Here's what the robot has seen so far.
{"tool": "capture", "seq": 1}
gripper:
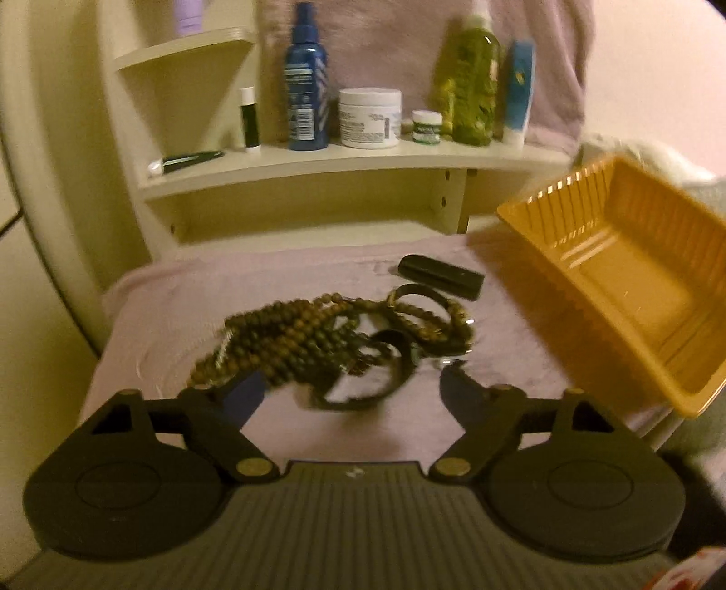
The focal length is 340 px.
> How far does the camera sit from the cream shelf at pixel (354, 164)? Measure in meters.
The depth is 0.290 m.
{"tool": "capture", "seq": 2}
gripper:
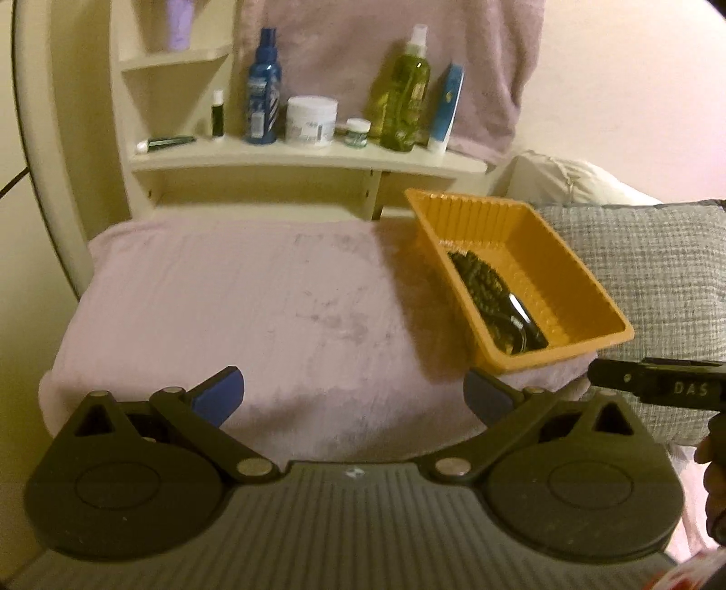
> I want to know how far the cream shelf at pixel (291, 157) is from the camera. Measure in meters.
0.370 m or so.
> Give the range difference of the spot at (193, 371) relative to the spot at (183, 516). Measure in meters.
Roughly 0.212 m farther from the camera.
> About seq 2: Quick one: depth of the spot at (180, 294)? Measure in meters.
Around 0.309 m.
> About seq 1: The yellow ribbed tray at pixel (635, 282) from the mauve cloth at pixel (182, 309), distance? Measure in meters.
0.416 m
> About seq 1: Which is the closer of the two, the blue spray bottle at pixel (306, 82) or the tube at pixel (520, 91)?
The blue spray bottle, I think.
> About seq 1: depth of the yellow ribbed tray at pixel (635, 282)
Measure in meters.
It's about 0.248 m away.
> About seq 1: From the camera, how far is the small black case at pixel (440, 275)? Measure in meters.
The small black case at pixel (440, 275) sits about 0.281 m away.
